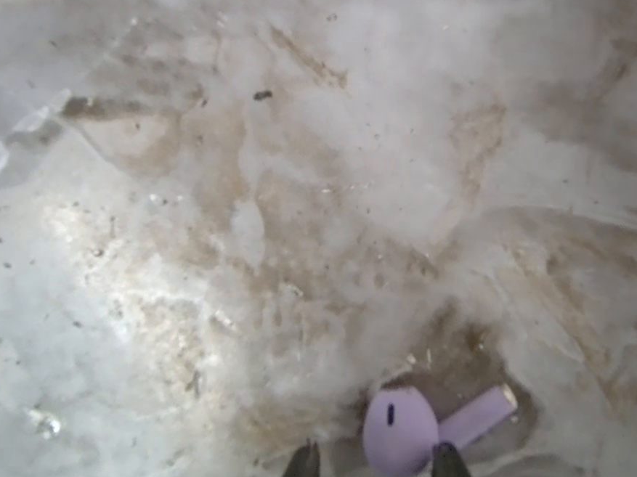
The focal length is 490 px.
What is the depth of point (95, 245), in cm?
10.2
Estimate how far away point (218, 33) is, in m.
0.101
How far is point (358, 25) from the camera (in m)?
0.103
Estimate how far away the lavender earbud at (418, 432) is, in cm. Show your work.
Real size ≈ 2.7 cm
Edges: (363, 434), (487, 431)
Apparent size = √((487 - 363)² + (434 - 431)²) = 124 px
Distance from the camera = focal length · real size / apparent size = 490 · 2.7 / 124 = 10.7 cm
